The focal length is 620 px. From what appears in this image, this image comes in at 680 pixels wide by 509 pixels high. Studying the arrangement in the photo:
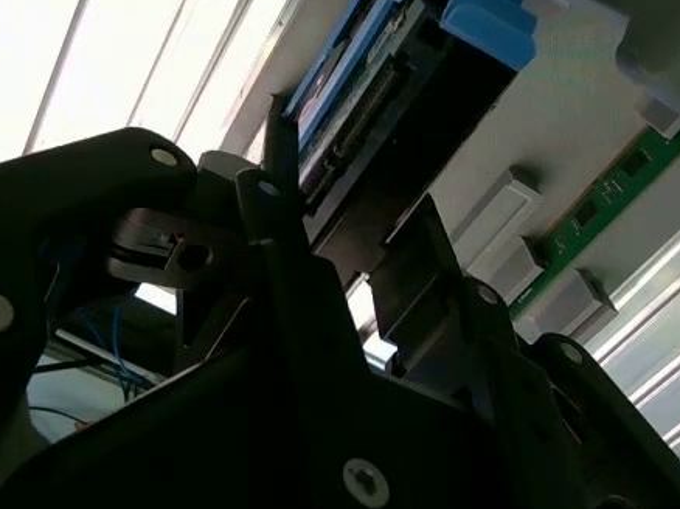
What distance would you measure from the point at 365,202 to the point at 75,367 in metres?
1.189

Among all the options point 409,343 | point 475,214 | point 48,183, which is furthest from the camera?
point 475,214

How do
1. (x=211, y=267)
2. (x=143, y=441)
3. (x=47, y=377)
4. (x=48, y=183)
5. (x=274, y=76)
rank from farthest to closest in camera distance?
1. (x=47, y=377)
2. (x=274, y=76)
3. (x=211, y=267)
4. (x=48, y=183)
5. (x=143, y=441)

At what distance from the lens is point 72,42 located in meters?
0.263

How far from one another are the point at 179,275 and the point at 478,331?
55mm

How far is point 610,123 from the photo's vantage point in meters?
0.272

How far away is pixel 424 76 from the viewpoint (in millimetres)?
132

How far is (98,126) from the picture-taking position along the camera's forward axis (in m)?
0.284

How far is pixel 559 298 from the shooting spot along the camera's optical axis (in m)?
0.317

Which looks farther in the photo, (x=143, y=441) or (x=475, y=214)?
(x=475, y=214)

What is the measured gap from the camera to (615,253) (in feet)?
1.010

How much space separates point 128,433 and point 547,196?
259 millimetres

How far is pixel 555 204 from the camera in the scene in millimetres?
293

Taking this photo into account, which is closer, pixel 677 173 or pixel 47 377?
pixel 677 173

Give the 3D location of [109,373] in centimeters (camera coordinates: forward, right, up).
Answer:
(127.7, -48.8, -25.2)

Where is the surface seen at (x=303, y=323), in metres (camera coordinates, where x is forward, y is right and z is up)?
(0.085, -0.005, -0.009)

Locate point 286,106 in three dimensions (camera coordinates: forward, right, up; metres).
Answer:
(0.261, -0.023, 0.064)

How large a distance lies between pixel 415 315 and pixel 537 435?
5.1 centimetres

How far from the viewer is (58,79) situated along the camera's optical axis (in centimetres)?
27.2

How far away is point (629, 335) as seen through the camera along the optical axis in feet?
1.125

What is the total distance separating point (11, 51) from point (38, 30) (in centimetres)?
1.8

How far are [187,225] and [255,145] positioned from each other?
176 millimetres

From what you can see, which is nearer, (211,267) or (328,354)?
(328,354)
